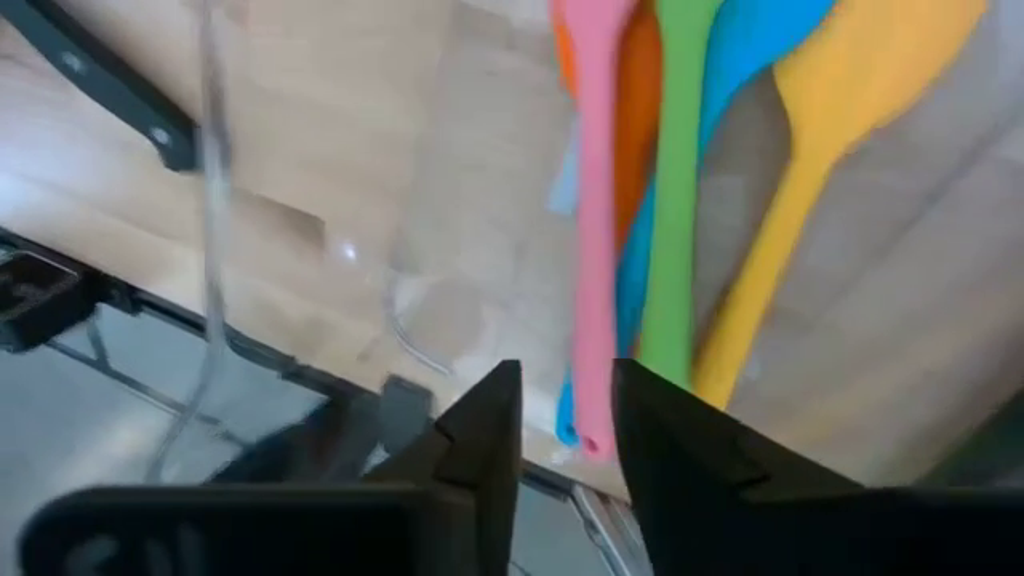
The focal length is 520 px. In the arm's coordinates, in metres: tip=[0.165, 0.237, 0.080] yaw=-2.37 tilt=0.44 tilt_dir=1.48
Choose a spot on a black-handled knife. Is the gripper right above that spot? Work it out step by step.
Black-handled knife: at (76, 53)
Spot straight below the gripper: (616, 241)
Error right in the picture ≈ -0.215 m
Error up in the picture ≈ 0.036 m
Picture right, in the arm's axes = (cos(yaw), sin(yaw)) = (cos(-2.37), sin(-2.37)) = (-0.717, -0.697)
Picture up, in the arm's axes = (-sin(yaw), cos(yaw)) = (0.697, -0.717)
Move = error right × picture right + error up × picture up = -0.215 × (-0.717, -0.697) + 0.036 × (0.697, -0.717) = (0.179, 0.124) m
New position = tip + move = (0.165, 0.237) + (0.179, 0.124) = (0.344, 0.361) m
Distance to move = √(0.179² + 0.124²) = 0.218 m
Lined up (within 0.02 m)? 0.218 ≥ 0.02, so no
